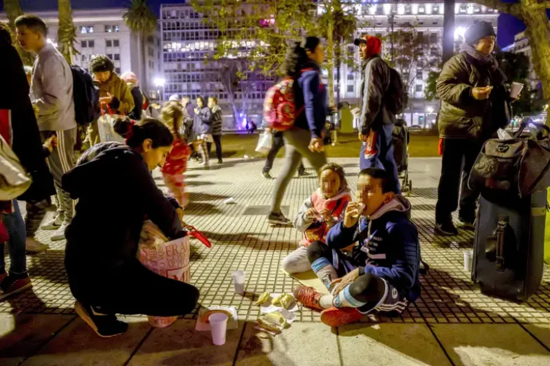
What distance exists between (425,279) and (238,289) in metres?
1.52

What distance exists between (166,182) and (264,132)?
213 centimetres

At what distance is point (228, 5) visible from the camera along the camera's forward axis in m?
17.8

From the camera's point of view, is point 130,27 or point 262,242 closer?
point 262,242

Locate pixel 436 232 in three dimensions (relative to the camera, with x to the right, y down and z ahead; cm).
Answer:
(178, 55, 501)

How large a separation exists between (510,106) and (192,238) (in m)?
3.73

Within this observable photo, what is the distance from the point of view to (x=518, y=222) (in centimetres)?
308

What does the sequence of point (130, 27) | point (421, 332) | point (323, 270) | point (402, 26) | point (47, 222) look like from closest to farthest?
point (421, 332)
point (323, 270)
point (47, 222)
point (402, 26)
point (130, 27)

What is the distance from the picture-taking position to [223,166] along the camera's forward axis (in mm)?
12141

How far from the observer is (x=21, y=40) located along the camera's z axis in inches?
173

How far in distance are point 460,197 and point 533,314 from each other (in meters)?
2.28

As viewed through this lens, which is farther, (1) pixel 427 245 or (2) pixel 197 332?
(1) pixel 427 245

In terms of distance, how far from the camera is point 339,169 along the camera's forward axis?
4.15 metres

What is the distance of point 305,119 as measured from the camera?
514 cm

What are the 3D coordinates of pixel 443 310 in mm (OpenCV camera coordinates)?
(1136, 856, 3057)

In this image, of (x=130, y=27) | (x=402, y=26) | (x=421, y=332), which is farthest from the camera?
(x=130, y=27)

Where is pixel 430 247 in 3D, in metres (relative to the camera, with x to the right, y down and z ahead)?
(1.54, 0.64, 4.50)

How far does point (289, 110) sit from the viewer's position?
5.09 m

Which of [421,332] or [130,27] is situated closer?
[421,332]

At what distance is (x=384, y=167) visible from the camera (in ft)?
16.2

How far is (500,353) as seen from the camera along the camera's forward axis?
2.47 m

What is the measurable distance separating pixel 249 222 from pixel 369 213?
277 cm

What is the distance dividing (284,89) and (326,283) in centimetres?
254
